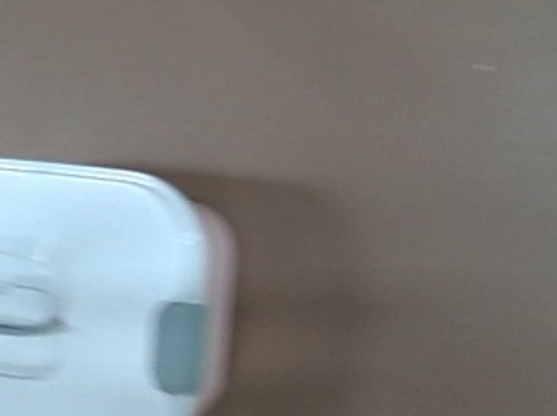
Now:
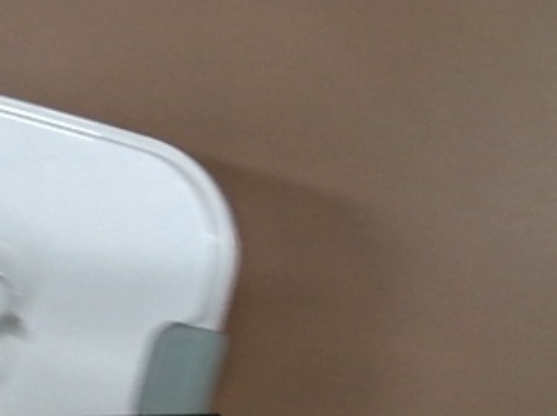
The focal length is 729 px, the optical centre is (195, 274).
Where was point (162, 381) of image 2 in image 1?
[167, 347]
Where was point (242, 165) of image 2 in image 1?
[226, 174]
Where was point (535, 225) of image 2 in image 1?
[463, 180]
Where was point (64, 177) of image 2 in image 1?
[75, 210]
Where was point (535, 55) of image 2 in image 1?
[437, 42]
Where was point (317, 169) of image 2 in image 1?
[284, 167]
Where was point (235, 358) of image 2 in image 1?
[247, 329]
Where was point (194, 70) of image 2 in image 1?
[176, 107]
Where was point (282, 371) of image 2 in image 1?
[285, 333]
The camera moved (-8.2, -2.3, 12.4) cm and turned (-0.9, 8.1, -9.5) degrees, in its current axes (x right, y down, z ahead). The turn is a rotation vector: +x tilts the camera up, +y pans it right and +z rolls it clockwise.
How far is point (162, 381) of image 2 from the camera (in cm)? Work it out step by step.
In image 1: (167, 347)
Lens distortion: small
With the camera's turn undone = (167, 347) rotated by (0.9, -8.1, 9.5) degrees = (52, 322)
Shift in x = 52 - 162 = -110 px
Pixels from centre = 52 - 195 = -143 px
Depth = (focal length * move right - pixels from centre * move ahead) / shift = (729 * (-8.2) - (-143) * 12.4) / (-110) = (-5977.8 - (-1773.2)) / (-110) = -4204.6 / (-110) = 38.2 cm
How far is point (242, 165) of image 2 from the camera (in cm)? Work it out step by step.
In image 1: (226, 174)
Lens distortion: small
With the camera's turn undone = (226, 174) rotated by (0.9, -8.1, 9.5) degrees = (140, 160)
Shift in x = 140 - 242 = -102 px
Pixels from centre = 140 - 195 = -55 px
Depth = (focal length * move right - pixels from centre * move ahead) / shift = (729 * (-8.2) - (-55) * 12.4) / (-102) = (-5977.8 - (-682)) / (-102) = -5295.8 / (-102) = 51.9 cm
